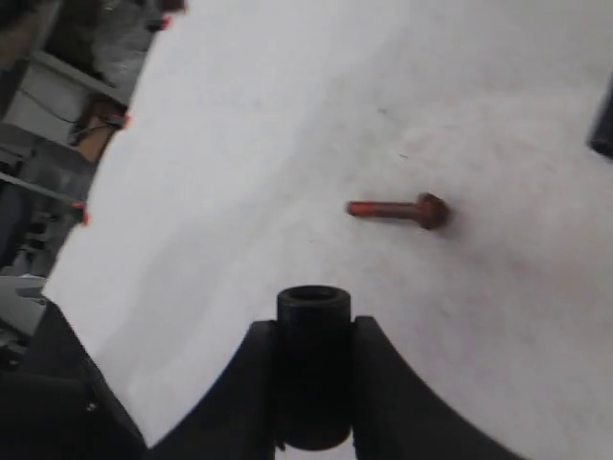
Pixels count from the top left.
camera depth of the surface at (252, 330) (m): 0.109
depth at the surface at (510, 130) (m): 0.240
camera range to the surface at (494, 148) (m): 0.243
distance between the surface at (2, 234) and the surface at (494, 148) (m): 1.925
